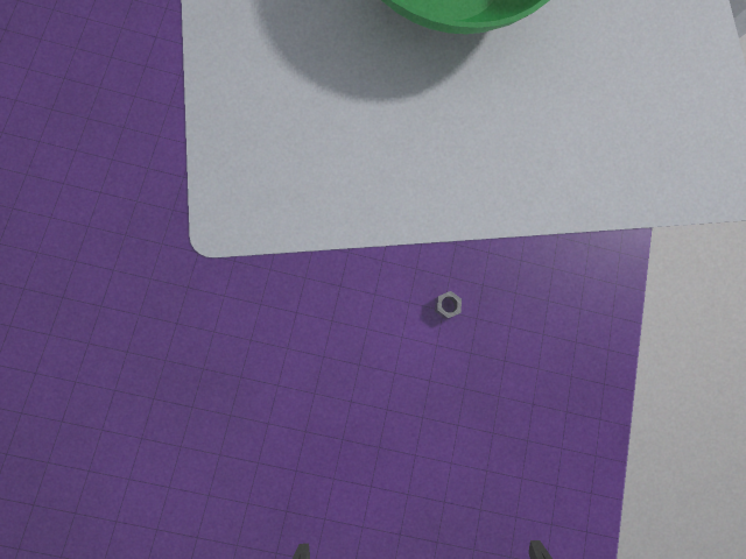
How far sideways, vertically and forward or back is point 82,118 from the tool tip?
A) 17.0 cm to the left; 9.9 cm down; 18.1 cm forward
B) 17.0 cm to the left; 9.9 cm up; 18.1 cm forward
C) 17.0 cm to the right; 9.9 cm down; 18.1 cm forward
D) 17.0 cm to the right; 9.9 cm up; 18.1 cm forward

B)

How far sideways, vertically and forward or back is the nut from the tool tip?
A) 3.1 cm to the left; 0.8 cm up; 14.3 cm forward
B) 3.1 cm to the right; 0.8 cm up; 14.3 cm forward

B)

How far sideways, vertically and forward or back is point 612,119 from the tool tip?
A) 13.4 cm to the left; 9.5 cm up; 21.8 cm forward
B) 13.4 cm to the right; 9.5 cm down; 21.8 cm forward
C) 13.4 cm to the right; 9.5 cm up; 21.8 cm forward
D) 13.4 cm to the left; 9.5 cm down; 21.8 cm forward

C)

Verify: TCP axis passes within 2.9 cm of point 309,383.
A) Yes
B) No

B)

How far away does point 309,383 sit from the point where this was shot?
A) 44.6 cm
B) 80.1 cm
C) 24.9 cm

C)

